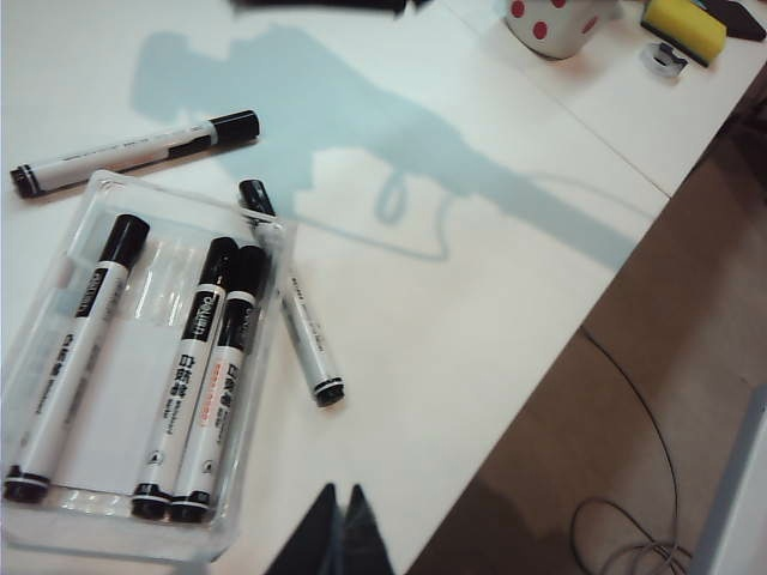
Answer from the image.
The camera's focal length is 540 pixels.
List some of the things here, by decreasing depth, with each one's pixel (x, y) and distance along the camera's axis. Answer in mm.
1. yellow sponge eraser: [683, 24]; 679 mm
2. black and white marker: [42, 177]; 296 mm
3. black and white marker: [325, 382]; 285 mm
4. black and white marker: [195, 482]; 237 mm
5. clear plastic tray: [85, 508]; 231 mm
6. black and white marker: [151, 497]; 229 mm
7. black and white marker: [28, 479]; 218 mm

